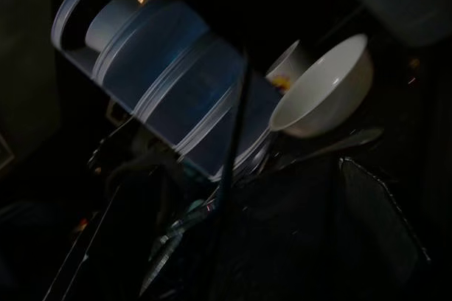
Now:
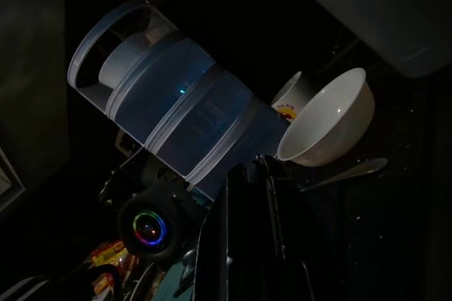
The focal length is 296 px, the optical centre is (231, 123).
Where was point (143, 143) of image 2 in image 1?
[131, 111]
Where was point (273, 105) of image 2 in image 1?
[268, 76]
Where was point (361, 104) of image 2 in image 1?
[359, 72]
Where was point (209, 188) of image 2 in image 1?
[199, 159]
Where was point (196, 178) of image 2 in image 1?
[185, 148]
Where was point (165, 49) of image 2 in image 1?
[156, 11]
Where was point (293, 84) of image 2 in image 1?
[289, 53]
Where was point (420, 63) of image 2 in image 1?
[425, 30]
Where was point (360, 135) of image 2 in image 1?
[356, 105]
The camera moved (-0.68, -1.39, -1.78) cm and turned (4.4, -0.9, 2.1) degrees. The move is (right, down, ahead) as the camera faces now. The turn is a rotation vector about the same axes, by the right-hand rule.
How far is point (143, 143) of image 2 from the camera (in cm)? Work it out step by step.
Match in image 1: (131, 111)
Lens distortion: small
With the camera's turn undone = (131, 111) rotated by (-4.4, 0.9, -2.1) degrees = (136, 137)
Shift in x = 136 - 143 = -7 px, too small to triangulate
Depth by eye ≈ 62.9 cm
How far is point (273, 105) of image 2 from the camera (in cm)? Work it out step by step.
Match in image 1: (268, 76)
Lens distortion: small
With the camera's turn undone = (268, 76) rotated by (-4.4, 0.9, -2.1) degrees = (271, 98)
Shift in y = 98 - 105 = -7 px, too small to triangulate
Depth by eye ≈ 57.5 cm
